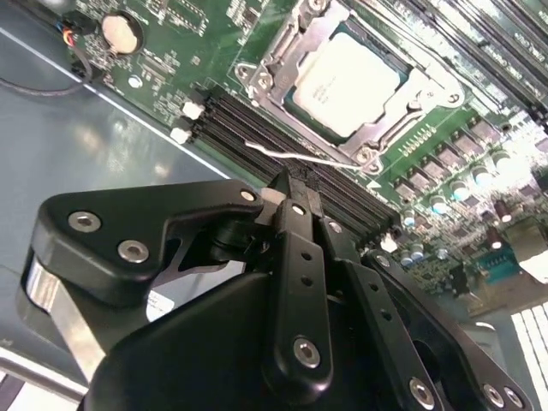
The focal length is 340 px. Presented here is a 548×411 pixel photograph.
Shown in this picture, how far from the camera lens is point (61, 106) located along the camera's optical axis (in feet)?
0.621

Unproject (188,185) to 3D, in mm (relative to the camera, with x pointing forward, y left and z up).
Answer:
(100, 24, 5)

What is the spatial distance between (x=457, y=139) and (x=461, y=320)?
0.424 feet

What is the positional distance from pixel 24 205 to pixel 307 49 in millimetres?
149

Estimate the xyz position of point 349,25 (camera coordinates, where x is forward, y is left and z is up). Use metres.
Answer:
(0.154, -0.035, 0.081)

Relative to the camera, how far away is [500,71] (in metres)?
0.155

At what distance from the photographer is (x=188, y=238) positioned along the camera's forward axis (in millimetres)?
95

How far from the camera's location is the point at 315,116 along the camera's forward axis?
183 millimetres

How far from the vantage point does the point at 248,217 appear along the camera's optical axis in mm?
108

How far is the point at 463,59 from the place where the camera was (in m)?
0.155

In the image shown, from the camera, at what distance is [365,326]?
3.12 inches

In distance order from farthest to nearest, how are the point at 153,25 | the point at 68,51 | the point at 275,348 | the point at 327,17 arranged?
the point at 68,51, the point at 153,25, the point at 327,17, the point at 275,348

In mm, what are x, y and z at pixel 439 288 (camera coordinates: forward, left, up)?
(252, -125, -64)

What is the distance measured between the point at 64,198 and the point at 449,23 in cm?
16.4

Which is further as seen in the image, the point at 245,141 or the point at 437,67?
the point at 245,141

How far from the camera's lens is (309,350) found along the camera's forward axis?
6.3cm

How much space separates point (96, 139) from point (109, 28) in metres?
0.060

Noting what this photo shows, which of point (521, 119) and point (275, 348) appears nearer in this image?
point (275, 348)

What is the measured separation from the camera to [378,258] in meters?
0.119

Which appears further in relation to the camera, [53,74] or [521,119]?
[53,74]

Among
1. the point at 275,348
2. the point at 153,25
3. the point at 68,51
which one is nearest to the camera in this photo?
the point at 275,348

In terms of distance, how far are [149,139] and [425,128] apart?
6.34 inches
